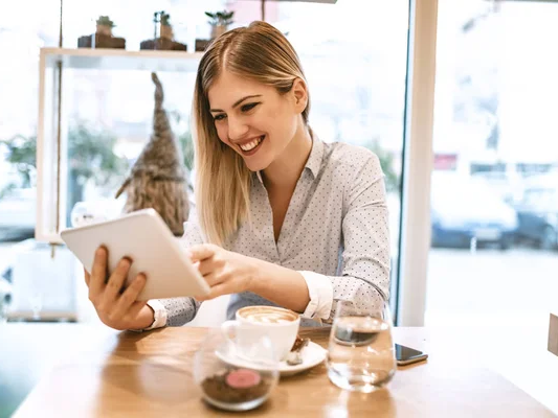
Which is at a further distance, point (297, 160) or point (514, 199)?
point (514, 199)

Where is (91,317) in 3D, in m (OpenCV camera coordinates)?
(-0.87, 0.50, 2.53)

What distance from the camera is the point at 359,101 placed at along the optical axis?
2395 mm

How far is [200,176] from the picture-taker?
5.00ft

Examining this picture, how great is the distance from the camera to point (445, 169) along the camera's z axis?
2.40 meters

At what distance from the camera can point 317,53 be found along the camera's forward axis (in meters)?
2.33

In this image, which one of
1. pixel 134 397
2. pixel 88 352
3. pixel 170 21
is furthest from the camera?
pixel 170 21

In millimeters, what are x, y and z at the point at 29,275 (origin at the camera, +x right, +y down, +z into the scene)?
(-1135, 303, 2473)

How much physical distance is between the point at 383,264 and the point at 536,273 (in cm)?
206

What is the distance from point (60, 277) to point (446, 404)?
206 centimetres

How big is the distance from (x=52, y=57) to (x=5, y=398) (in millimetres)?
1478

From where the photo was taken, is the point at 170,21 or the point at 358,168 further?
the point at 170,21

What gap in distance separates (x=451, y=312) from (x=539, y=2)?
145 centimetres

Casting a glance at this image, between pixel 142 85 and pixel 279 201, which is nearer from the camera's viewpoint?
pixel 279 201

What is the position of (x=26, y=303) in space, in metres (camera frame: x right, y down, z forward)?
(-1.15, 0.43, 2.48)

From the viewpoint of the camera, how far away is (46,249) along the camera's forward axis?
8.09 feet

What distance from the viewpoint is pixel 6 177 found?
7.95 feet

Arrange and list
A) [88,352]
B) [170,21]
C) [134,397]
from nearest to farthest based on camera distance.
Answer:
[134,397], [88,352], [170,21]

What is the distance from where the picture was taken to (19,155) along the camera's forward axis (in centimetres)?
243

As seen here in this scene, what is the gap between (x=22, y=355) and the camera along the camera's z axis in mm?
2498

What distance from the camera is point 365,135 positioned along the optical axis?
2.40 m

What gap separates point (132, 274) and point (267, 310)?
234mm

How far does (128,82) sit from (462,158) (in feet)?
4.94
